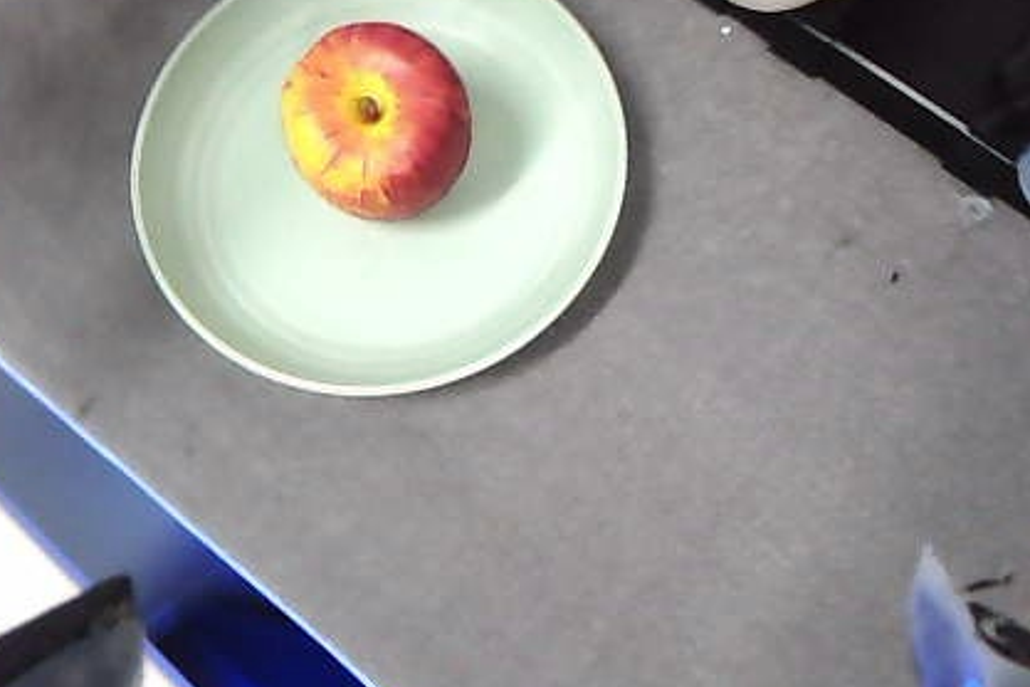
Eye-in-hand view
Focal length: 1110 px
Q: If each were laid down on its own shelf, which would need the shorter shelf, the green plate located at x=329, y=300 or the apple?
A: the apple
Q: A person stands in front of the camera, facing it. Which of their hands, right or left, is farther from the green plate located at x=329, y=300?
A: left
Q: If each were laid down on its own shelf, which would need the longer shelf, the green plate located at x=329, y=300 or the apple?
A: the green plate
